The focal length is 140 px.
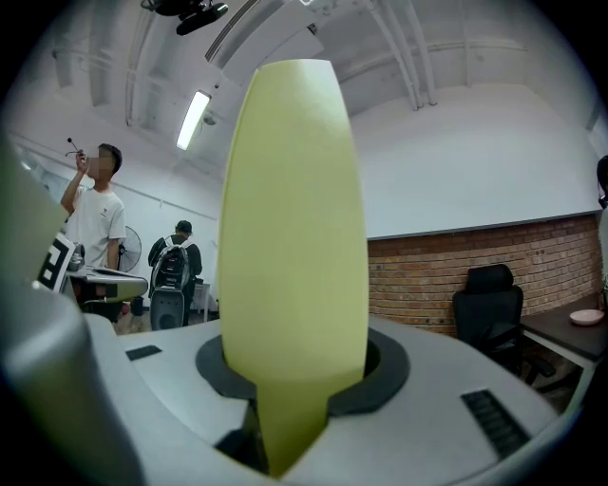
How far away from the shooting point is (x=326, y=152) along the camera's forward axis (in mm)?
64

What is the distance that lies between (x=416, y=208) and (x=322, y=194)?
1.176m

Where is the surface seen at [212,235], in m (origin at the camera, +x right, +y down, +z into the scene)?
(-2.020, -0.069, 2.833)

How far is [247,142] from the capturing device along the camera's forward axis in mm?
61

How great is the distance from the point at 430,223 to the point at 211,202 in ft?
12.110

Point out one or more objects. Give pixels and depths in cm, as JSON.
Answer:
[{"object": "folder", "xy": [296, 228], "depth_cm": 5.8}]

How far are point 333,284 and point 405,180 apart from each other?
51.03 inches

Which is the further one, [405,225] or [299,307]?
[405,225]

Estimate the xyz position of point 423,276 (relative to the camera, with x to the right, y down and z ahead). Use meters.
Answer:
(0.885, 0.282, 0.871)

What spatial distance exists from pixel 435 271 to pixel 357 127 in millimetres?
1625

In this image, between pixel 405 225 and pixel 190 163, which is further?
pixel 190 163

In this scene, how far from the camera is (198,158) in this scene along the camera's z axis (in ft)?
7.429

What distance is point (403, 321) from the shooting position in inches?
34.56

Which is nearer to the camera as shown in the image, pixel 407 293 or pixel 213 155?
pixel 407 293

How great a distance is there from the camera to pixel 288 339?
0.053m

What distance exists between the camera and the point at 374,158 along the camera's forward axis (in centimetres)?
115.3

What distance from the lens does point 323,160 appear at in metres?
0.063

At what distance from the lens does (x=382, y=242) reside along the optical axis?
1121 millimetres
